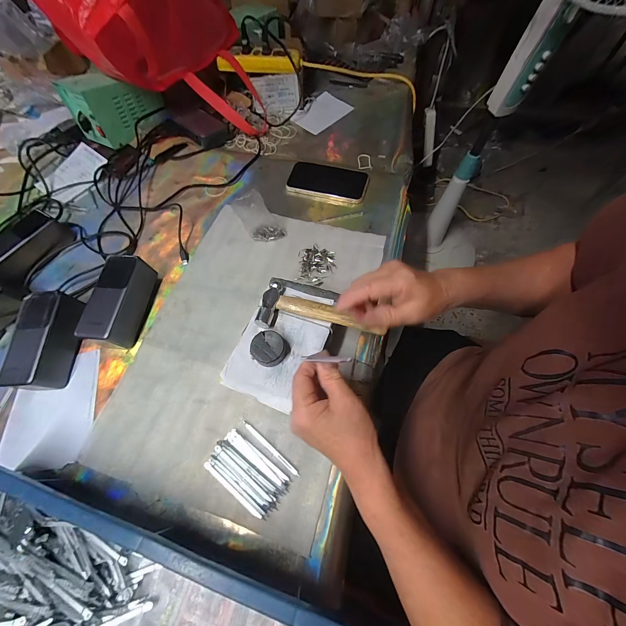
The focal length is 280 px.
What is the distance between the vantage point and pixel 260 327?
0.347 metres

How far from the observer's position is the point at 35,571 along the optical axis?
0.271 meters

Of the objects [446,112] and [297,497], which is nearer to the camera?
[297,497]

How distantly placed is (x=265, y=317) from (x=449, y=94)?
1392mm

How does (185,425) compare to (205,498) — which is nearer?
(205,498)

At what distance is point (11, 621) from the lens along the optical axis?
25.4 cm

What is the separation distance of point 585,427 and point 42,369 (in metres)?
0.561

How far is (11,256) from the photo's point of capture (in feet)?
1.412

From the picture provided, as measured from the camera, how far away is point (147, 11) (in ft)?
1.521

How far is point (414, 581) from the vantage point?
210mm

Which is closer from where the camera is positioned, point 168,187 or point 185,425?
point 185,425

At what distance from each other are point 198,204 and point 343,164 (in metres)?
0.302

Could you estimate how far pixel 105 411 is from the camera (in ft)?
1.205

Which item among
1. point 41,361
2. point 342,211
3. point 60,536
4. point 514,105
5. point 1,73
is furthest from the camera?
point 1,73

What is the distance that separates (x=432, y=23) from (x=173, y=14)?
624 mm

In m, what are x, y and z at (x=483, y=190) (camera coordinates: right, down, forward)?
(0.709, -0.510, 1.160)

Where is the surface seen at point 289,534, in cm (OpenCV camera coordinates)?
(-2.5, 24.3, 30.5)

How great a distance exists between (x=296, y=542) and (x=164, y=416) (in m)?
0.219

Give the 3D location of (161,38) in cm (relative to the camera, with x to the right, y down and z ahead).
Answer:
(-27.5, -49.6, 50.5)

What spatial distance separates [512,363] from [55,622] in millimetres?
479

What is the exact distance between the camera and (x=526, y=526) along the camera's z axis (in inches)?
7.23

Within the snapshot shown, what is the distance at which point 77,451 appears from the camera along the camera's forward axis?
0.349m

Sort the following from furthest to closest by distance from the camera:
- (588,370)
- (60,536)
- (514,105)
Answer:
(514,105), (60,536), (588,370)
